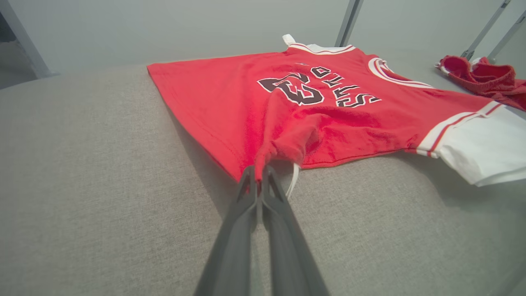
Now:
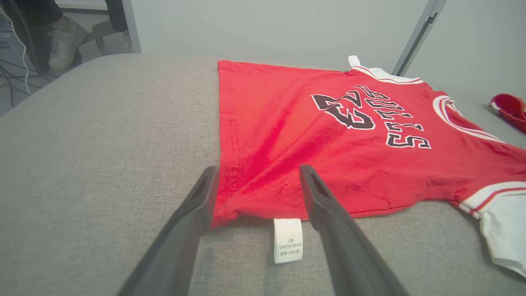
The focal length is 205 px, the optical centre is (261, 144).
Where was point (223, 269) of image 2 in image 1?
out of view
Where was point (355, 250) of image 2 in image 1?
on the gripper
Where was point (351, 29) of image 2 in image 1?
out of view
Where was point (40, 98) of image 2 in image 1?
out of view
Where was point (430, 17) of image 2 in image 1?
out of view
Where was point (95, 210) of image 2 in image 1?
out of view
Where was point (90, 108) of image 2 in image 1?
out of view
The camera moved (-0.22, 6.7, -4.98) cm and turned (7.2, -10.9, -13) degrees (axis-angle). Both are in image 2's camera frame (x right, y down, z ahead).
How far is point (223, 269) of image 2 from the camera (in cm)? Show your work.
Same point in image 1: out of view, so can't triangulate
Depth ≈ 14.4 cm
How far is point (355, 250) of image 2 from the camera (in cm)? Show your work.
Same point in image 1: it moves with the camera, so can't triangulate
Depth ≈ 6.1 cm
